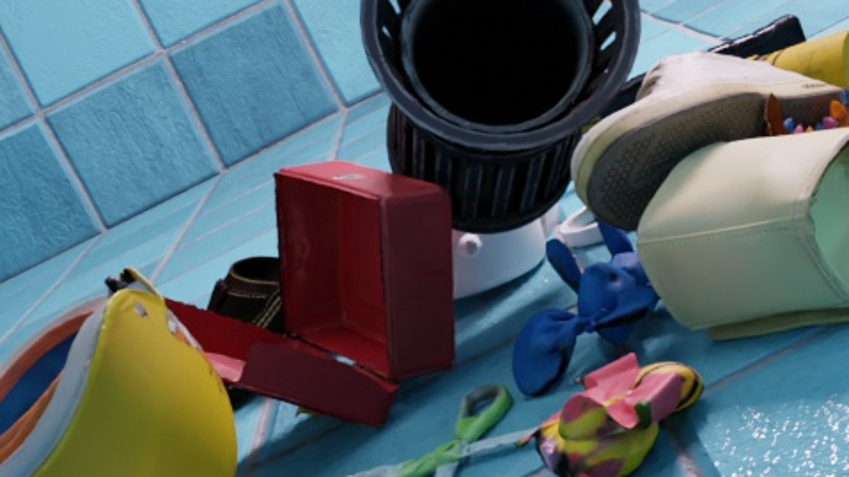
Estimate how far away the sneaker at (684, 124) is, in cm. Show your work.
Edges: (597, 220), (831, 83)
Actual size across the line of sight ≈ 16.2 cm
Apparent size = √((831 − 597)² + (220 − 83)²) = 271 px
Focal length ≈ 1630 px
Distance from the camera = focal length × actual size ÷ apparent size = 1630 × 16.2 ÷ 271 = 97.4 cm
